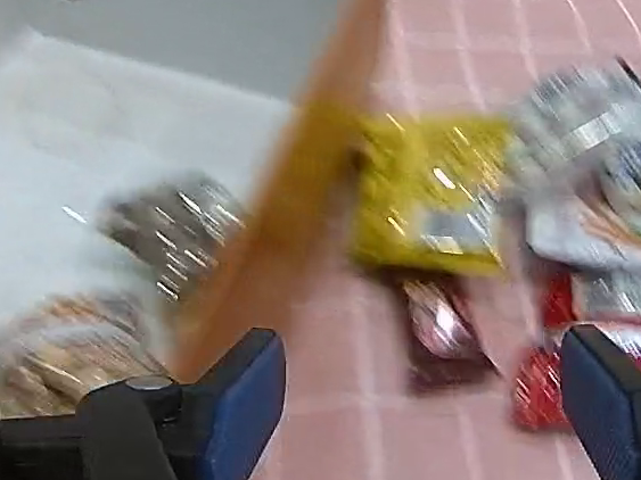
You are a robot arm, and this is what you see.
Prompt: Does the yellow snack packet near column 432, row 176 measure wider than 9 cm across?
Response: No

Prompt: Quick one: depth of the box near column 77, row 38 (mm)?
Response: 431 mm

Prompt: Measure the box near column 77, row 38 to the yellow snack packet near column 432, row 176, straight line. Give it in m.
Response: 0.212 m

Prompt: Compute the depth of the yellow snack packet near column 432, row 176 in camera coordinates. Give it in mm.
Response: 370 mm

